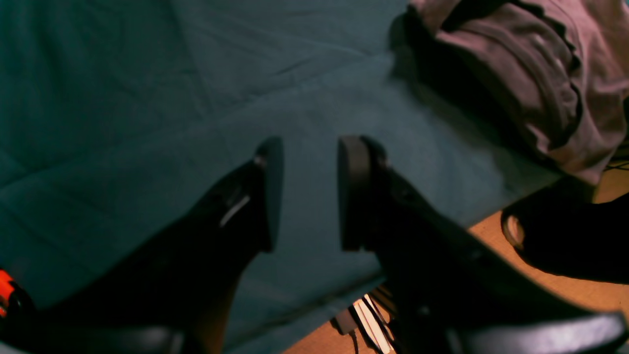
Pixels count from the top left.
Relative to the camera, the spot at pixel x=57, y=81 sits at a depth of 206 millimeters.
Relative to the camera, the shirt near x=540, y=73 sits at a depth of 216 millimeters.
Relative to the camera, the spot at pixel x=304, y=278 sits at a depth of 205 millimeters.
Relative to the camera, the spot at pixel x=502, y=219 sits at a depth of 1166 millimeters.
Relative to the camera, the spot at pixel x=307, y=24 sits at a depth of 233 millimeters.
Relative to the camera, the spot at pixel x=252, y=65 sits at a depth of 223 millimeters.
